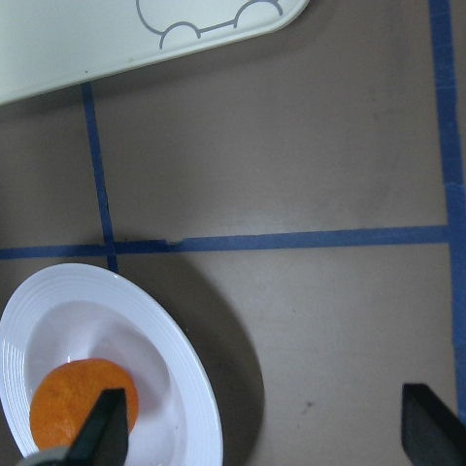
Would the orange at 67,393 sit on the right once the photo is rotated through 180 degrees?
A: yes B: no
A
Would pulling the plate at 74,311 to the right bring it closer to the centre of the photo?
A: no B: yes
B
